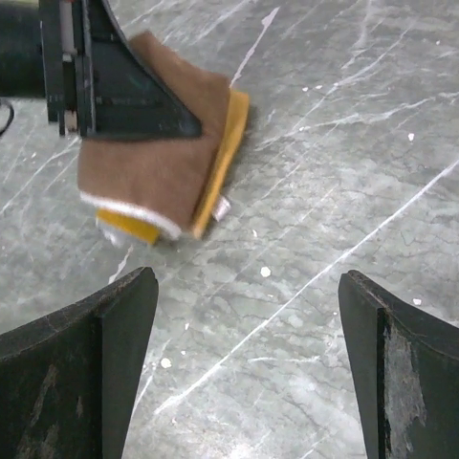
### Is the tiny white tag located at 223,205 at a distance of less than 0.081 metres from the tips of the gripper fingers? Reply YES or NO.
NO

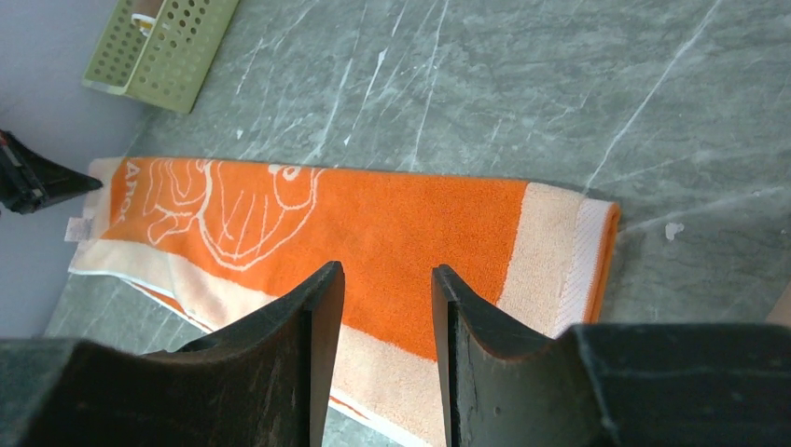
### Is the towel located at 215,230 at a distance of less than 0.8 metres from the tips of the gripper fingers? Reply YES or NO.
YES

